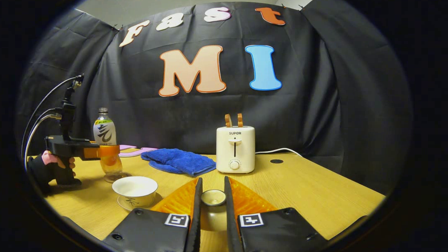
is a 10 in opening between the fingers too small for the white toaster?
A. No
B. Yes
A
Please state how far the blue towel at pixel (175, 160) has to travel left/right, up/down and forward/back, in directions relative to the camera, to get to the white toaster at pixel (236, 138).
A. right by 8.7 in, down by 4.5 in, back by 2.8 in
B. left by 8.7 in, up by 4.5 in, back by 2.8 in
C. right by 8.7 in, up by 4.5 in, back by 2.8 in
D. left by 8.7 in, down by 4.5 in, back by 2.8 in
C
